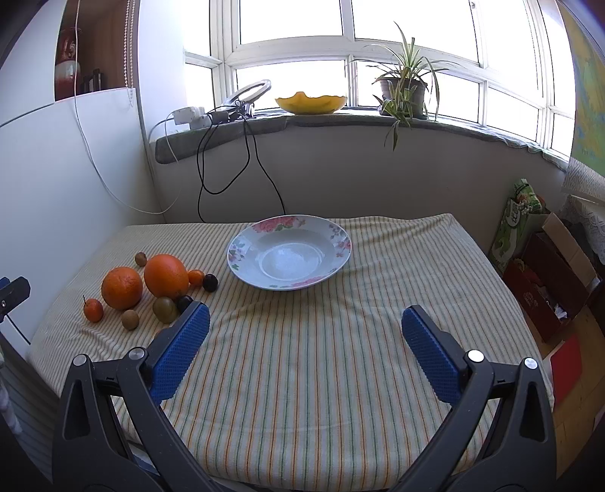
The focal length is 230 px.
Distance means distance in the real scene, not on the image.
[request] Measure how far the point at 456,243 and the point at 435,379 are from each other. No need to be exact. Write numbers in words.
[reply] Three hundred forty-seven millimetres
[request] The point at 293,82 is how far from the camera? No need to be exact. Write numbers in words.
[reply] One thousand one hundred two millimetres
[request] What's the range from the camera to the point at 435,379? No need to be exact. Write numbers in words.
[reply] Sixty-seven millimetres
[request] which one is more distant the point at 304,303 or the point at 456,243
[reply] The point at 456,243
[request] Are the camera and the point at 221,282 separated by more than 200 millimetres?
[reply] Yes
